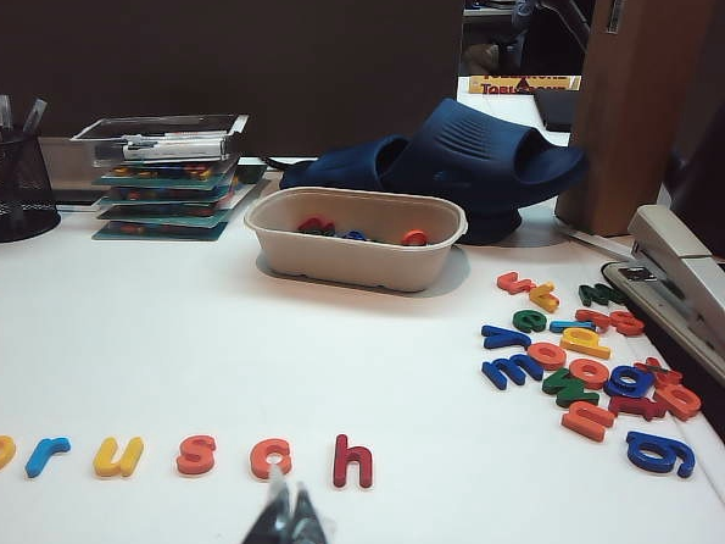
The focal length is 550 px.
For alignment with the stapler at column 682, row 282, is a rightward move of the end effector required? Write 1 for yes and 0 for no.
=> 1
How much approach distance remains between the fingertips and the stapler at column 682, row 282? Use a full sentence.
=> The approach-axis offset between the TCP and the stapler at column 682, row 282 is 275 mm.
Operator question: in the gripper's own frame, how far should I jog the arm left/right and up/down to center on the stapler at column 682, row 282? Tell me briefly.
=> Go 241 mm right and 119 mm down.
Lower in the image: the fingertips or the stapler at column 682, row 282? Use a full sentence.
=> The fingertips are lower in the image.
